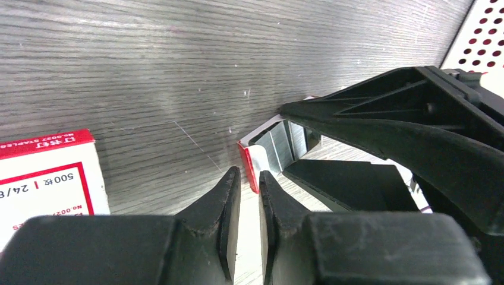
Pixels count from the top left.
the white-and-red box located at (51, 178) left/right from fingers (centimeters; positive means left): 6.3
